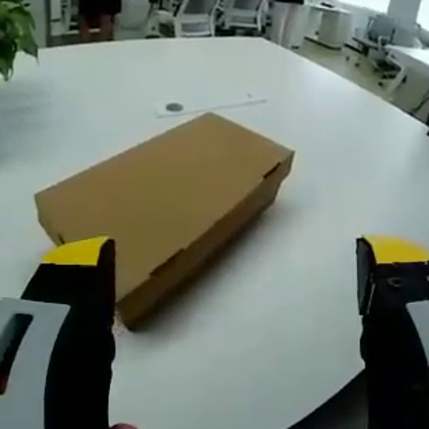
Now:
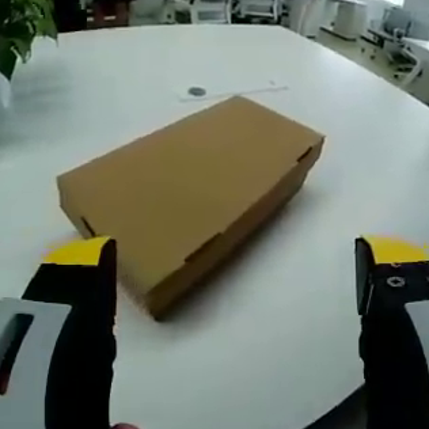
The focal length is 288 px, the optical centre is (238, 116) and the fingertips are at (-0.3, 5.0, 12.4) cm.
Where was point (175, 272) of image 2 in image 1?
[141, 285]
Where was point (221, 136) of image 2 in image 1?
[191, 153]
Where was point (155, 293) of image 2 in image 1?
[123, 306]
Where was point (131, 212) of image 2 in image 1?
[105, 227]
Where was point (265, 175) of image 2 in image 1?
[232, 191]
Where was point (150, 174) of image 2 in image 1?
[121, 191]
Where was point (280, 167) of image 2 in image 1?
[247, 183]
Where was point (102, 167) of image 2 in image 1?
[79, 184]
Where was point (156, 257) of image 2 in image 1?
[125, 270]
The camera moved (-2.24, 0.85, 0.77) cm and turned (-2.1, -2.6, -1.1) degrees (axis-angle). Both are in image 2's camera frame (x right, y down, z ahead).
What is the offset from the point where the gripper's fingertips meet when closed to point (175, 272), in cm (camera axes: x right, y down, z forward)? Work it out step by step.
Same point in image 1: (141, 285)
Lens distortion: too large to triangulate
Estimated depth: about 19.2 cm
Right of the camera: about -4.8 cm
Down from the camera: about 11.8 cm
From the fingertips = (right, down, depth) - fingertips = (-4.8, 11.8, 19.2) - (-0.3, 5.0, 12.4) = (-4.5, 6.8, 6.8) cm
Between the fingers? no
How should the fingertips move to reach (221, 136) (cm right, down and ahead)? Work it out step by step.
Same point in image 1: (191, 153)
Lens distortion: too large to triangulate
Estimated depth: about 34.9 cm
Right of the camera = (x - centre x) * depth / focal length = (221 - 238) * 34.9 / 288 = -2.1 cm
Down from the camera = (y - centre y) * depth / focal length = (136 - 116) * 34.9 / 288 = 2.4 cm
From the fingertips = (right, down, depth) - fingertips = (-2.1, 2.4, 34.9) - (-0.3, 5.0, 12.4) = (-1.8, -2.6, 22.5) cm
Between the fingers? no
